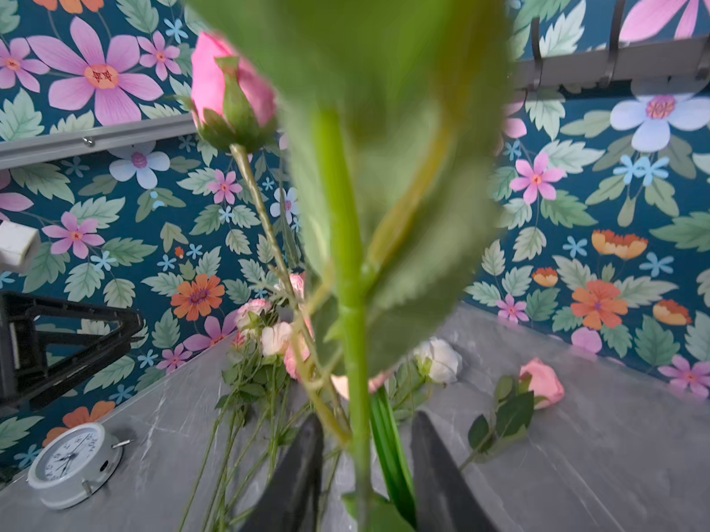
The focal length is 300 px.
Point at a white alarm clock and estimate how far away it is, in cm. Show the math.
Pixel: (72, 465)
Edge pixels: (56, 438), (100, 488)
Size in pixels = √((100 - 56)² + (488 - 438)²) = 67 px
Physical size ≈ 9.4 cm
Depth = focal length × physical size / size in pixels = 300 × 9.4 / 67 = 42.1 cm
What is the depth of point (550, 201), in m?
0.460
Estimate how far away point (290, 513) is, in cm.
6.0
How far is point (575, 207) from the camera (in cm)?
44.0
